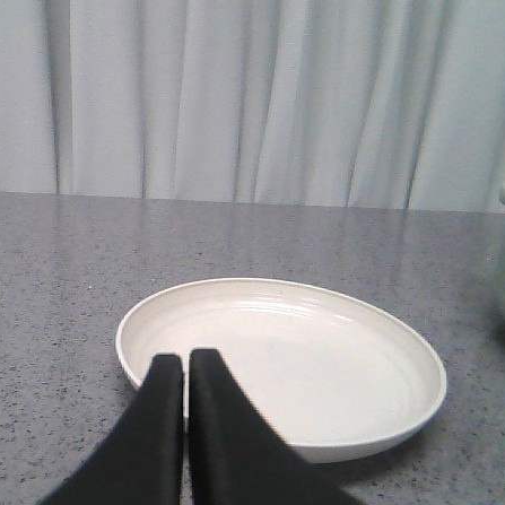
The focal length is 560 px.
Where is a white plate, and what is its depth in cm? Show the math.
Pixel: (337, 373)
Endpoints: (143, 299), (429, 420)
Size in the image = √((429 - 143)² + (420 - 299)²) = 311 px
True size ≈ 19.5 cm
Distance = focal length × true size / size in the image = 560 × 19.5 / 311 = 35.1 cm
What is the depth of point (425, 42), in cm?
71.8
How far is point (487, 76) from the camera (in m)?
0.72
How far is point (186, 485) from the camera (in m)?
0.26
